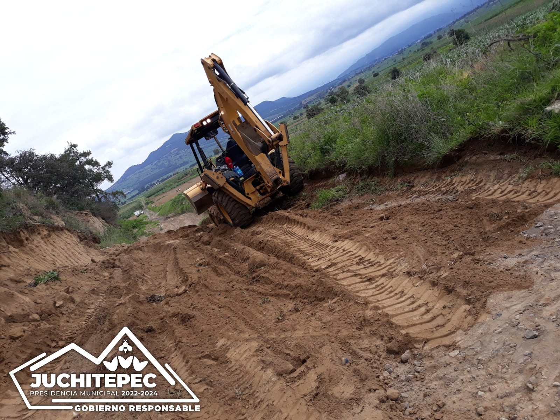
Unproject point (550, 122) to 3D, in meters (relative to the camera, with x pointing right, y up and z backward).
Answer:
(3.48, 1.12, -5.02)

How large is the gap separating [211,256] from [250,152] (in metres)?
2.66

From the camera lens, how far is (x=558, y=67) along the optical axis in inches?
224

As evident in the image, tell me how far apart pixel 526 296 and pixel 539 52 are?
4762 mm

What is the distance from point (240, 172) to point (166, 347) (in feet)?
19.1

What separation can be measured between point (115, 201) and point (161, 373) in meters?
32.5

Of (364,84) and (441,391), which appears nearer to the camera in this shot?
(441,391)

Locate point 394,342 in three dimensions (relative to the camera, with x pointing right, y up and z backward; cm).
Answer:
(96, -111, -327)

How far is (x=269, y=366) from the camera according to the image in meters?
3.52

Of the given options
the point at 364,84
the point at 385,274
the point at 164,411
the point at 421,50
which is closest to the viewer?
the point at 164,411

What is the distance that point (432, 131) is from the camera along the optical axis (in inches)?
292

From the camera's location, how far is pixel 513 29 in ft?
25.9

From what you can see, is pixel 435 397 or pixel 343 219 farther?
pixel 343 219

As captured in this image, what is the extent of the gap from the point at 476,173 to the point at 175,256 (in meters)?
6.56

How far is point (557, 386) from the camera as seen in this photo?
2.33 meters

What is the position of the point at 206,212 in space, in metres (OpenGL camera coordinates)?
(-3.59, -0.13, -19.02)

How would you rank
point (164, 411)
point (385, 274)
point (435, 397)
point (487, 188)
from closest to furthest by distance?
point (435, 397) < point (164, 411) < point (385, 274) < point (487, 188)

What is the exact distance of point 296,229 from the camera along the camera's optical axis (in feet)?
24.6

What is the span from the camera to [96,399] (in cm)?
396

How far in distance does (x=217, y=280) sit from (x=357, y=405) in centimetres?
388

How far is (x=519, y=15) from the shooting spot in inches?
445

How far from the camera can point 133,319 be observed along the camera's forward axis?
5141mm
